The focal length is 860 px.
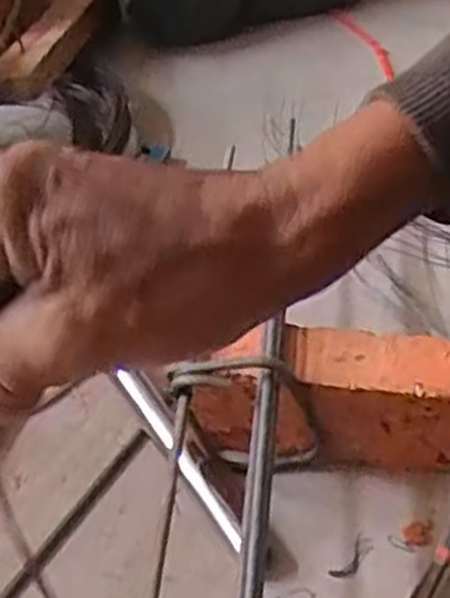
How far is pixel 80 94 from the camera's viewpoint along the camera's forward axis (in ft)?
3.282

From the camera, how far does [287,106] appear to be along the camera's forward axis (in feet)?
2.873

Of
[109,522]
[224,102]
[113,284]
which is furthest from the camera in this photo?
[224,102]

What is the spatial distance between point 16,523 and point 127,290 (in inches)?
18.51

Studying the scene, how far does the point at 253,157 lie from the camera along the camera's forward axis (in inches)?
34.42

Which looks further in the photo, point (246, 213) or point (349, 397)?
point (349, 397)

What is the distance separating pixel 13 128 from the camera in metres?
0.966

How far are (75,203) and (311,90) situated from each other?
0.703 meters

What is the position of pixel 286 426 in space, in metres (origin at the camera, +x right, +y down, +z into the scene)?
(0.045, 0.092, 0.637)

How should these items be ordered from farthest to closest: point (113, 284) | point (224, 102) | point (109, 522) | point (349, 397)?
point (224, 102), point (109, 522), point (349, 397), point (113, 284)

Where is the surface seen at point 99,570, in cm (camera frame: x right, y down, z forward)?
(-8.6, 18.7, 62.9)

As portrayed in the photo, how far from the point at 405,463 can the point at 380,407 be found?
70 mm

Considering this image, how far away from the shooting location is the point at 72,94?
0.999 metres

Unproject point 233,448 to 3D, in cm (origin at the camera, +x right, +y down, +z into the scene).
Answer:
(0.7, 11.3, 67.4)

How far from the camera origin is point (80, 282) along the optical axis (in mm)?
239

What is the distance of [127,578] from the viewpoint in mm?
631

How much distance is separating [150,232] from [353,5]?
3.200ft

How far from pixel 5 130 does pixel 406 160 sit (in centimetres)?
80.4

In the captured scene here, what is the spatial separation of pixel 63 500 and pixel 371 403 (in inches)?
9.36

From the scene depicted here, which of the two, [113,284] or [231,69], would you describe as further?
[231,69]

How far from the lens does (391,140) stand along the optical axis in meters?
0.240

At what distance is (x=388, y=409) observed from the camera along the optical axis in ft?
1.945

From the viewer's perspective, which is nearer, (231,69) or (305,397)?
(305,397)
